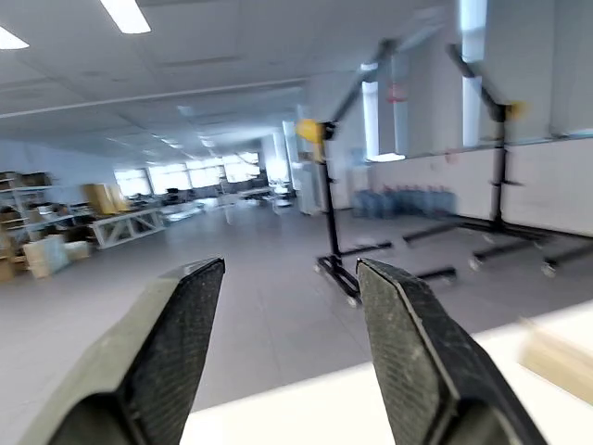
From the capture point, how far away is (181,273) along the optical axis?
0.249ft

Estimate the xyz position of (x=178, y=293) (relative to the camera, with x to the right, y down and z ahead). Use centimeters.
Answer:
(-2.8, 1.2, 6.8)

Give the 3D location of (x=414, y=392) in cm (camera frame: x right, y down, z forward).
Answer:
(2.5, 3.2, 6.1)

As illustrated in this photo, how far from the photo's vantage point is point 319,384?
460mm

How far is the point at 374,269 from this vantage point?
0.285ft

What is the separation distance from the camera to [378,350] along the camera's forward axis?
81 millimetres

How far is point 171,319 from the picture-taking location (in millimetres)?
64

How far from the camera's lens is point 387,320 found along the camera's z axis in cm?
7.5

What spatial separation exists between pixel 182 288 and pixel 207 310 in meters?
0.018

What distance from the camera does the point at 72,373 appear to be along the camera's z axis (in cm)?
5.1

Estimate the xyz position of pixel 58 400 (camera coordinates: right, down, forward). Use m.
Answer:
(-0.040, 0.026, 0.046)

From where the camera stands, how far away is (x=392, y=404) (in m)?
0.071

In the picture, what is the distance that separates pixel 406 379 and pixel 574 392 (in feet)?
1.619

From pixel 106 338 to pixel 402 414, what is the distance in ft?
0.219

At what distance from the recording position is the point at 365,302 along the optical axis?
0.093m

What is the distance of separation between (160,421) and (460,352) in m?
0.063
